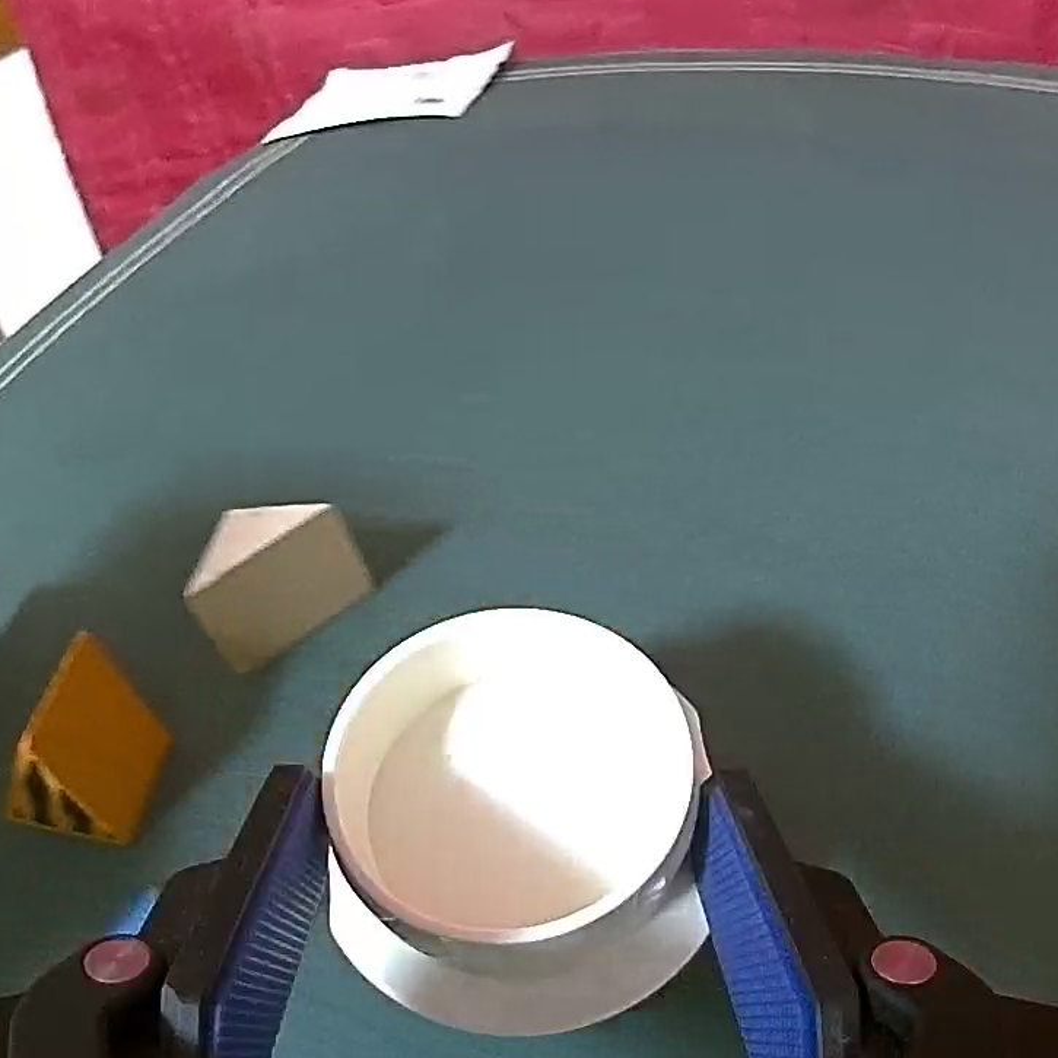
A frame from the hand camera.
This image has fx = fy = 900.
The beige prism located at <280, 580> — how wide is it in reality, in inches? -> Best guess: 1.6 in.
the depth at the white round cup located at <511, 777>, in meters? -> It's 0.113 m away.
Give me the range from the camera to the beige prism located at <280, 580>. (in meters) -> The camera is 0.199 m from the beige prism located at <280, 580>.
